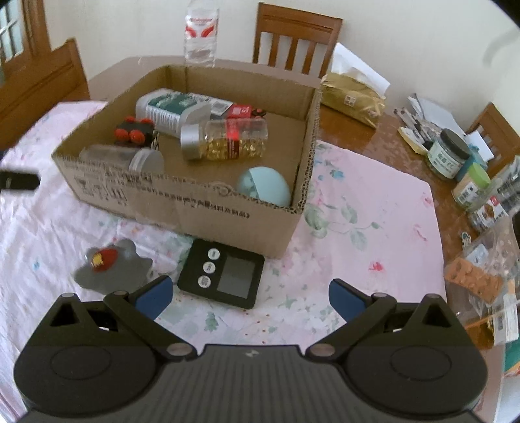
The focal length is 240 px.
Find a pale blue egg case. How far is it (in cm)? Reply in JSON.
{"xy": [263, 185], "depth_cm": 22.9}
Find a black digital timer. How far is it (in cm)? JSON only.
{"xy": [224, 277], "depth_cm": 20.6}
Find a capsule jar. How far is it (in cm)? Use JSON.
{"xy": [227, 140], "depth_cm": 23.7}
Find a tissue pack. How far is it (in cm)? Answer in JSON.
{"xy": [353, 94], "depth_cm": 37.0}
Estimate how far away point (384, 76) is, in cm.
92.4
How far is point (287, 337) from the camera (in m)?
0.188
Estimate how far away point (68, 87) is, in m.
0.425
